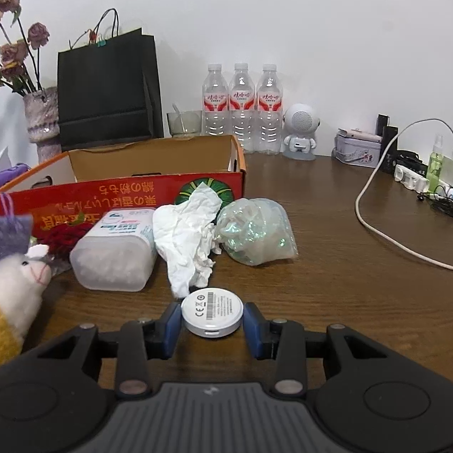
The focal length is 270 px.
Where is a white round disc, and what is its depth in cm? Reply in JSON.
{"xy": [212, 312], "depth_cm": 15.5}
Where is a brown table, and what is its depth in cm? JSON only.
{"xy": [354, 293], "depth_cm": 20.1}
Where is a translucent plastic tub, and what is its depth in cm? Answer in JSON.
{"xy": [117, 253], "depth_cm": 19.8}
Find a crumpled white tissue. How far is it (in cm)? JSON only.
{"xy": [190, 239], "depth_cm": 21.1}
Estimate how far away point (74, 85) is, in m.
0.497
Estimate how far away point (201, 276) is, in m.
0.206
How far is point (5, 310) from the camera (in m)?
0.135
